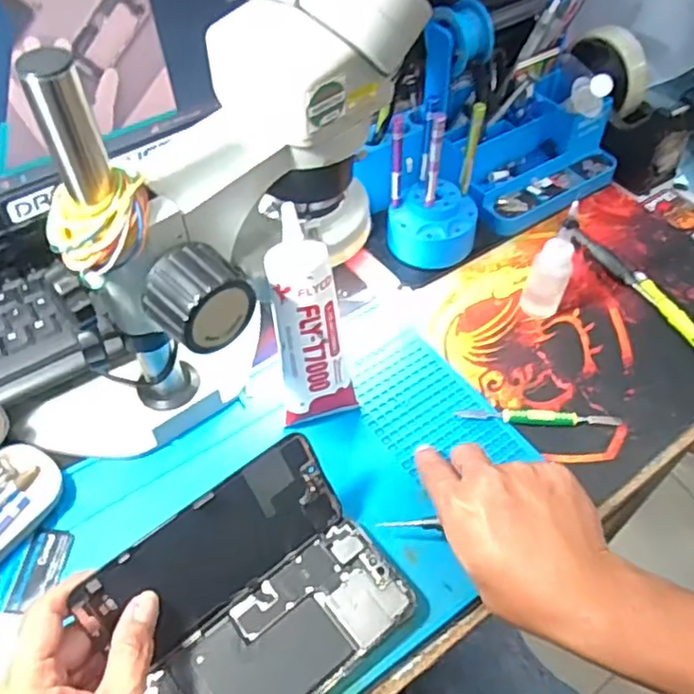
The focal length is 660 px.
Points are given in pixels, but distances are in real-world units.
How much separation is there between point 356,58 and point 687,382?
35.0 cm

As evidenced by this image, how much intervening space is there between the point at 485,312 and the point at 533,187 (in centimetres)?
14.1

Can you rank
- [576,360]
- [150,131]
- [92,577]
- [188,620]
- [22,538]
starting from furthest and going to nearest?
[576,360]
[150,131]
[22,538]
[188,620]
[92,577]

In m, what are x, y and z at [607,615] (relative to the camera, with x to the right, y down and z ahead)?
(0.130, 0.134, 0.330)

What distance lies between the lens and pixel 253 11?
37.1cm

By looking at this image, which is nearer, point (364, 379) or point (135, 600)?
point (135, 600)

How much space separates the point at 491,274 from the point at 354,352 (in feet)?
0.49

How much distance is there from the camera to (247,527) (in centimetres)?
39.8

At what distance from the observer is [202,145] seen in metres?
0.39

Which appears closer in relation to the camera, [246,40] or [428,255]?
[246,40]

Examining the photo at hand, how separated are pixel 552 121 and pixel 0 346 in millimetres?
506

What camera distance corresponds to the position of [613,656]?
0.33 metres

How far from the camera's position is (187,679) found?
14.85 inches

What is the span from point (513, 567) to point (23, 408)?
34.1 centimetres

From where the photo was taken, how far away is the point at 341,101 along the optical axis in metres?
0.37

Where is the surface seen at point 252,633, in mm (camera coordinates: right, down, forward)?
(-56, 170, 392)

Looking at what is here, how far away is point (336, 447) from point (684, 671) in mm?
248

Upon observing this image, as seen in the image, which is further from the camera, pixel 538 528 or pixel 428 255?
pixel 428 255

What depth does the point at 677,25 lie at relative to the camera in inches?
25.40

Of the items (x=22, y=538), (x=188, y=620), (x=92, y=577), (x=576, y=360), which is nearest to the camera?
(x=92, y=577)

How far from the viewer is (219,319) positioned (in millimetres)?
361

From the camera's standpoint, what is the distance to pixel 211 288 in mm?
342

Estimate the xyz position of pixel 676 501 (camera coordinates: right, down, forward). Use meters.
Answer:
(0.601, 0.281, 1.202)
